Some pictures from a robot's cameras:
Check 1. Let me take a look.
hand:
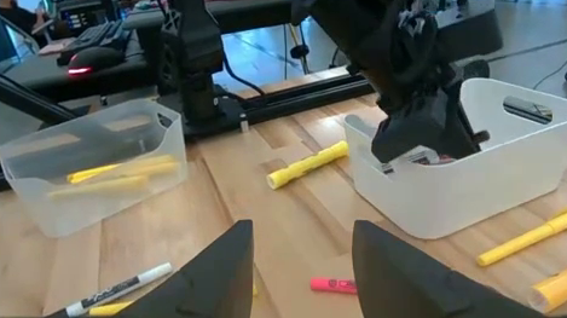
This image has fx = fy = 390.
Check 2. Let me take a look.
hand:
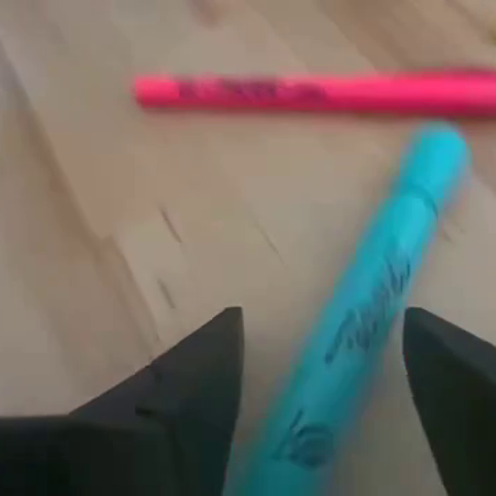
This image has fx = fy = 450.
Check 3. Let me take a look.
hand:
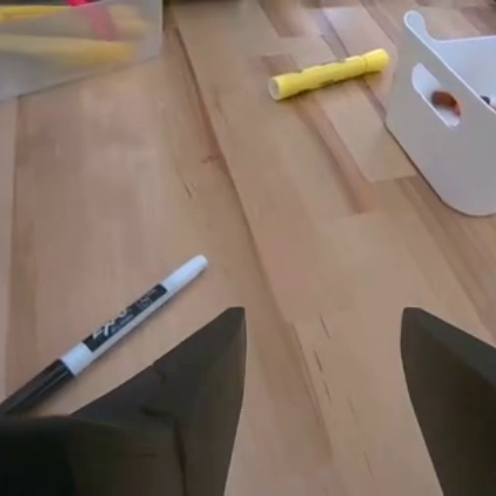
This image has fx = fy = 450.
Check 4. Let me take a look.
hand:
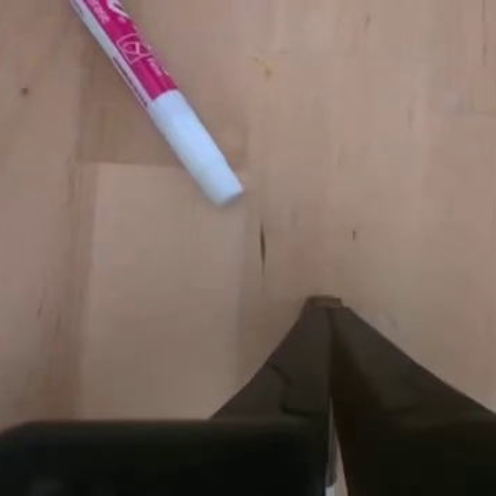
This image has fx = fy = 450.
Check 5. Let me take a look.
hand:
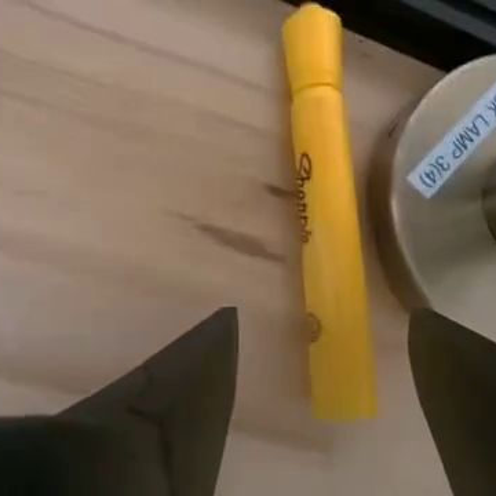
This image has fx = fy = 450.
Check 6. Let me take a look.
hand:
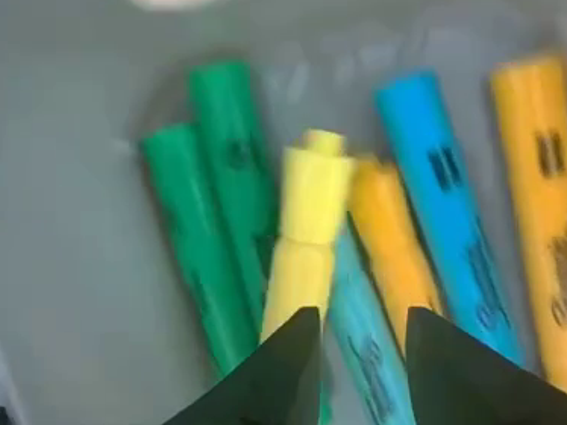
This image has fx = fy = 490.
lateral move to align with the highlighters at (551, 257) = Right: 56 mm.
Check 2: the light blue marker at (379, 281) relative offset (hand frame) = Right: 12 mm, then up: 10 mm, then forward: 4 mm.
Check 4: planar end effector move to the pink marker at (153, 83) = Left: 43 mm, then up: 56 mm.
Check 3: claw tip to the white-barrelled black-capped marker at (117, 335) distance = 152 mm.
